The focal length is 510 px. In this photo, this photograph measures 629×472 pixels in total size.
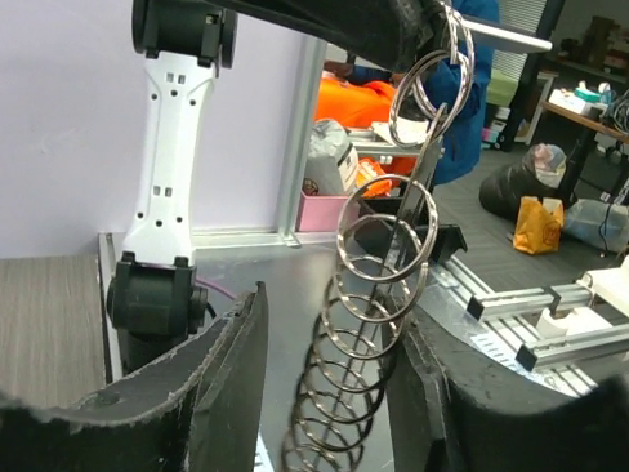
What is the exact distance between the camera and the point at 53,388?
0.51 meters

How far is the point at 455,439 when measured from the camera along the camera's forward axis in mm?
62

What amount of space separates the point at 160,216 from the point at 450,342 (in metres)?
0.41

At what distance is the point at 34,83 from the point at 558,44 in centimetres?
460.8

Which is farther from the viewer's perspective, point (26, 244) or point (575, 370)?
point (26, 244)

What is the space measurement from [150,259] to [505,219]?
3112mm

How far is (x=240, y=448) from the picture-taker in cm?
9.8

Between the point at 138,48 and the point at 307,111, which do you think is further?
the point at 307,111

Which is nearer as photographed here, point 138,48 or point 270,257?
point 138,48

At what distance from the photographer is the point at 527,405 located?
0.205 feet

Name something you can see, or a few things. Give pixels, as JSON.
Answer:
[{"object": "keyring", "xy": [335, 426]}, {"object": "thin steel strip", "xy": [424, 177]}]

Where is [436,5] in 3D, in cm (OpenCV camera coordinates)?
(2.6, -4.9, 10.6)

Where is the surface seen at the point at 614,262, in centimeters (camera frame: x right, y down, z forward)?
(182.3, 16.0, 297.1)

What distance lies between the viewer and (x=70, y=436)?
41 millimetres

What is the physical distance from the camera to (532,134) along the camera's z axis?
15.290 feet

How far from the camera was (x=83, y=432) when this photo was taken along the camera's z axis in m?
0.04

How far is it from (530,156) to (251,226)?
2.65 meters

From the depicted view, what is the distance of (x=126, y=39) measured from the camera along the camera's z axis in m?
0.66
